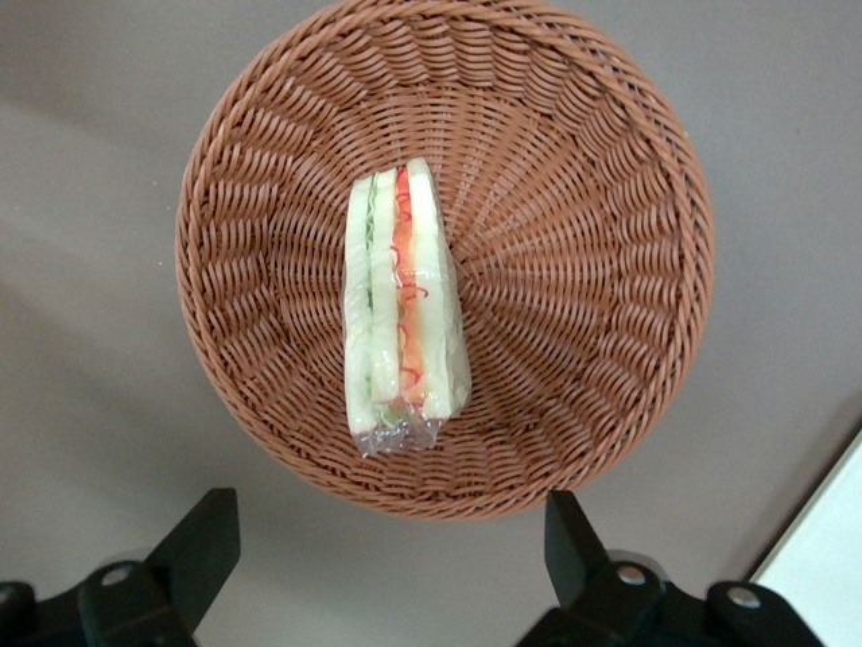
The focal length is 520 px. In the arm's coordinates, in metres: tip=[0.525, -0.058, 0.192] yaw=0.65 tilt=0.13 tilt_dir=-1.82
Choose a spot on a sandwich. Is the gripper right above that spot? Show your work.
Sandwich: pixel (403, 310)
Where the gripper would land: (421, 413)
Error right in the image ≈ -0.011 m
Error up in the image ≈ 0.040 m
Image right, in the arm's axes = (cos(yaw), sin(yaw)) = (cos(0.65), sin(0.65)) = (0.796, 0.605)
Image up, in the arm's axes = (-sin(yaw), cos(yaw)) = (-0.605, 0.796)
Move = error right × image right + error up × image up = -0.011 × (0.796, 0.605) + 0.040 × (-0.605, 0.796) = (-0.033, 0.025) m
Target = tip + move = (0.525, -0.058) + (-0.033, 0.025) = (0.492, -0.033) m
Distance to move = √((-0.033)² + 0.025²) = 0.041 m
Lined up (within 0.02 m)? 0.041 ≥ 0.02, so no
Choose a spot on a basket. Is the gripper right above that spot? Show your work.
Basket: pixel (593, 268)
Where the gripper would land: (421, 413)
Error right in the image ≈ 0.090 m
Error up in the image ≈ 0.049 m
Image right, in the arm's axes = (cos(yaw), sin(yaw)) = (cos(0.65), sin(0.65)) = (0.796, 0.605)
Image up, in the arm's axes = (-sin(yaw), cos(yaw)) = (-0.605, 0.796)
Move = error right × image right + error up × image up = 0.090 × (0.796, 0.605) + 0.049 × (-0.605, 0.796) = (0.042, 0.093) m
Target = tip + move = (0.525, -0.058) + (0.042, 0.093) = (0.567, 0.035) m
Distance to move = √(0.042² + 0.093²) = 0.102 m
Lined up (within 0.02 m)? 0.102 ≥ 0.02, so no
